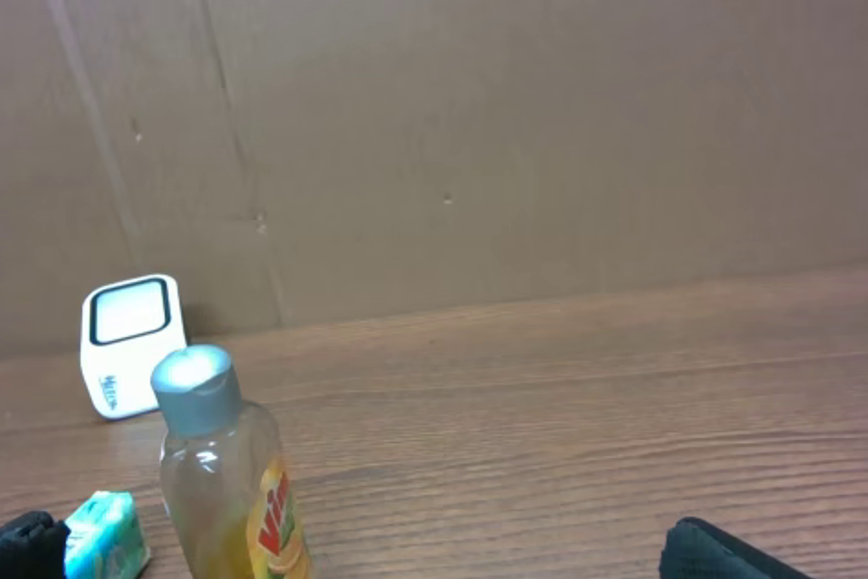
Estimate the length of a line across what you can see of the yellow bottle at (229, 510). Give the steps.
True span ≈ 4.9 cm
Edge pixels: (174, 527), (292, 491)
Apparent span = √((292 − 174)² + (527 − 491)²) = 123 px
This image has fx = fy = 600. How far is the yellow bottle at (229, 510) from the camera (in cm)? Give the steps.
Depth = focal length × true span / apparent span = 600 × 4.9 / 123 = 23.9 cm
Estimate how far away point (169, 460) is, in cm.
23.3
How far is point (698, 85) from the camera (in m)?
0.530
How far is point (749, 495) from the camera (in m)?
0.337
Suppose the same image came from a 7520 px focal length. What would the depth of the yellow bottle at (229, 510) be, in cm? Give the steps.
Depth = focal length × true span / apparent span = 7520 × 4.9 / 123 = 299.6 cm
